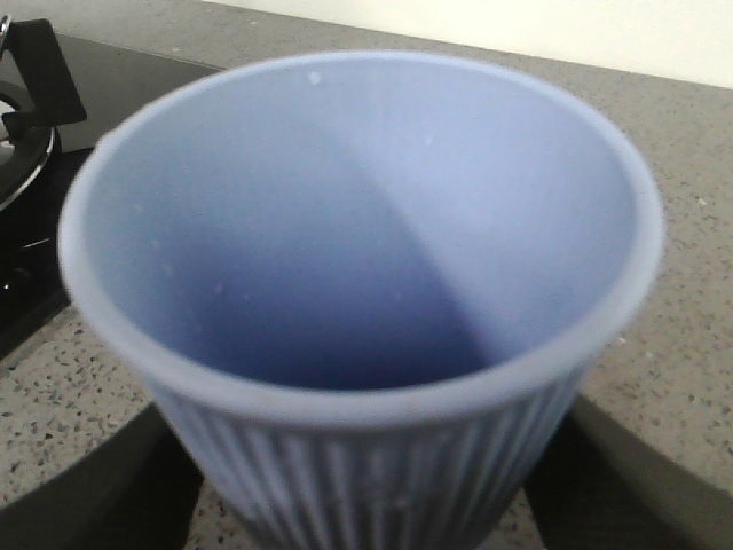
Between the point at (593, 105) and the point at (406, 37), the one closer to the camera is the point at (593, 105).
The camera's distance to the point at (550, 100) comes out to 9 cm.
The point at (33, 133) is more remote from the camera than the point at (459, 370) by 14 cm.
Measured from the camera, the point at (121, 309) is 7 cm away.
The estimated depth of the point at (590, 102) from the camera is 31 cm.
